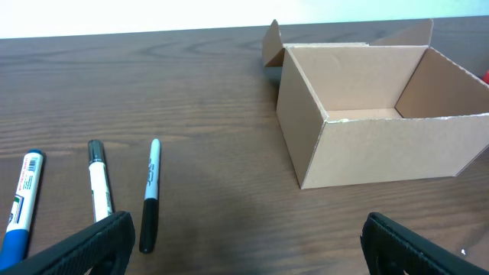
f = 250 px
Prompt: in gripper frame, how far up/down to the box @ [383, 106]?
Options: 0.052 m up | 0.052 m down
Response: 0.052 m down

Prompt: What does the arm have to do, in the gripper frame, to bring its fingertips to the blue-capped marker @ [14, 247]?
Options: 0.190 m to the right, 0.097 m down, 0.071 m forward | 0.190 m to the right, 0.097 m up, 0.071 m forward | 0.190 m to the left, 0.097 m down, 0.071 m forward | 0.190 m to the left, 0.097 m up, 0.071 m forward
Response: 0.190 m to the left, 0.097 m down, 0.071 m forward

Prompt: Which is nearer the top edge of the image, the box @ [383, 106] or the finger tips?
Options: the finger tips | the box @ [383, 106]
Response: the box @ [383, 106]

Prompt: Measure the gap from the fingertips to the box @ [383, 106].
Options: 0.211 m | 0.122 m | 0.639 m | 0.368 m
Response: 0.368 m

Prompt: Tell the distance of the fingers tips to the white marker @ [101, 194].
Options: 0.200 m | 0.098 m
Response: 0.200 m

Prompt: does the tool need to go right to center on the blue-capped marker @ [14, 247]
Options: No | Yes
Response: No

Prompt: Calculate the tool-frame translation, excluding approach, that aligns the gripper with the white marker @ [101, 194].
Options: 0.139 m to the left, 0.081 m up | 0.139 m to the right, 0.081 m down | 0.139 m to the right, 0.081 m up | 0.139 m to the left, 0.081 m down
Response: 0.139 m to the left, 0.081 m down

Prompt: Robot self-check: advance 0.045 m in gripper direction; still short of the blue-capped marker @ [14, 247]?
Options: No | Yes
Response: Yes

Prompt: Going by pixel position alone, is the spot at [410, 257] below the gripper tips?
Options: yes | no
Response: yes

